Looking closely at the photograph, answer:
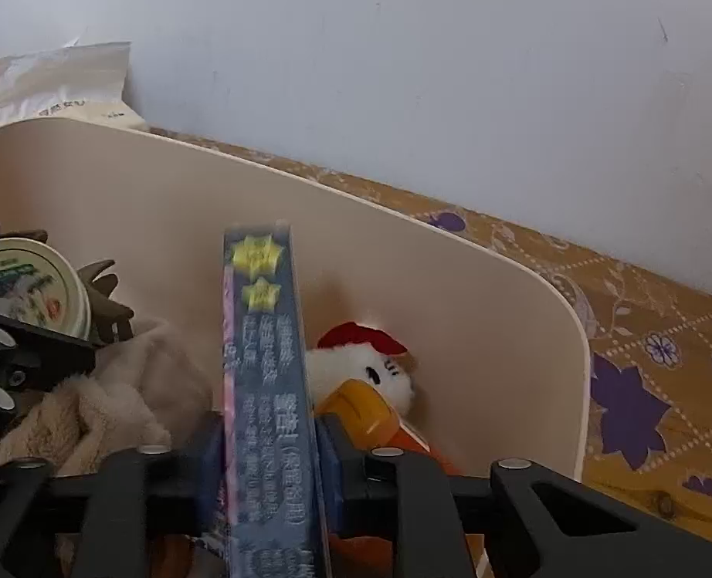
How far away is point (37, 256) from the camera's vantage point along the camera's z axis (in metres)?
0.160

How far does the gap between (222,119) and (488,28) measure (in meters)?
0.228

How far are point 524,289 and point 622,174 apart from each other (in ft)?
0.725

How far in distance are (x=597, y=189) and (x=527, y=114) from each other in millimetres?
71

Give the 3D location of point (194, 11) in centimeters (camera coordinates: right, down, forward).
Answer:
(-11.8, -21.6, 39.9)

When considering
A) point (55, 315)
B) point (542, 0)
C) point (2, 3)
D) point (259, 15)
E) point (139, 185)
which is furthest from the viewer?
point (2, 3)

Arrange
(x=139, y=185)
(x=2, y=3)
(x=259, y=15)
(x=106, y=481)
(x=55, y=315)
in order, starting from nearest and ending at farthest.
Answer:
(x=106, y=481) → (x=55, y=315) → (x=139, y=185) → (x=259, y=15) → (x=2, y=3)

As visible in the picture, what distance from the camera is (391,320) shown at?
8.64 inches

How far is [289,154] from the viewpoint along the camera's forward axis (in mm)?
450

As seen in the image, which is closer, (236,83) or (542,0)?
(542,0)

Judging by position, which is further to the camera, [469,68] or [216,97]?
[216,97]

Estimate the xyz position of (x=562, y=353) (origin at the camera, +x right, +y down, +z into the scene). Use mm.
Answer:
(70, 22, 187)

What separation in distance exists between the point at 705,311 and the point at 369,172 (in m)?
0.278

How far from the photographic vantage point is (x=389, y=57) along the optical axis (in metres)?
0.373

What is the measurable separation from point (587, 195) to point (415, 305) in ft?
0.749

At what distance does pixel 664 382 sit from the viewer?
31.9 centimetres

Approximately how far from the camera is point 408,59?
369mm

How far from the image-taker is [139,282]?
0.936 ft

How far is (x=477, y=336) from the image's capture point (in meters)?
0.206

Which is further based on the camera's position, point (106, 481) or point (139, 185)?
point (139, 185)

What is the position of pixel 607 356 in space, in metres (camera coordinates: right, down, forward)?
(0.155, 0.041, 0.331)

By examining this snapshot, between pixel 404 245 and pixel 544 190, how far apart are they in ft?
0.745

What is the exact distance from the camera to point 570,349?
0.183 meters
